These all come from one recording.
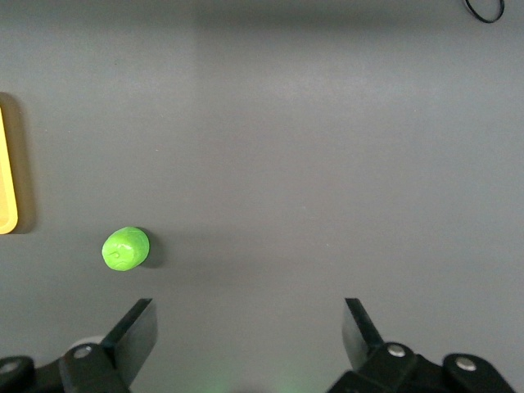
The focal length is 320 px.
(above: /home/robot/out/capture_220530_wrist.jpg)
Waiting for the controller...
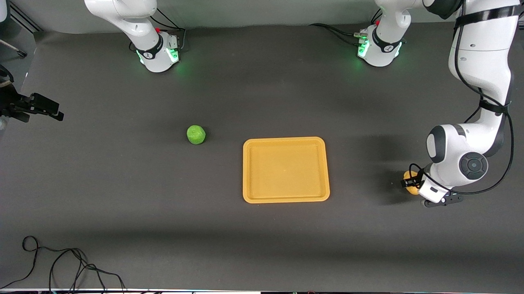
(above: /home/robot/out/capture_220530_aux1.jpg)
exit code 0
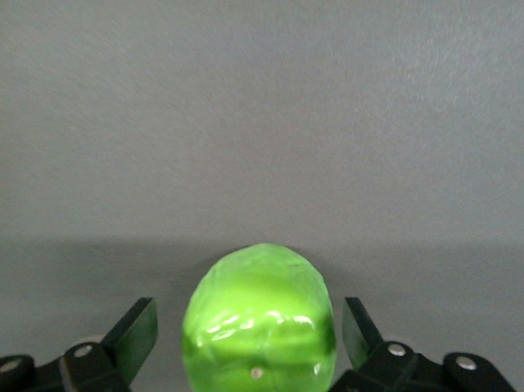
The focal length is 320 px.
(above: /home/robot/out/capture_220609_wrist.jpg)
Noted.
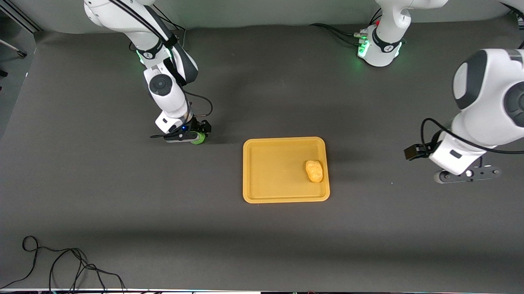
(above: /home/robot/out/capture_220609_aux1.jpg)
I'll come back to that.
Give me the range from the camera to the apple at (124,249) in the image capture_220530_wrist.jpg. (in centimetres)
55.1 cm.
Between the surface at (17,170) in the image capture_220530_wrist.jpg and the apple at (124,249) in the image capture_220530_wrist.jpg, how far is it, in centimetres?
26.8 cm.
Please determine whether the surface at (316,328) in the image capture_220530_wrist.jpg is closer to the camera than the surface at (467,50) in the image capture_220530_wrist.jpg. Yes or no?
No.
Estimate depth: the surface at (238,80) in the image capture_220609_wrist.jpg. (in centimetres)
18.0 cm.
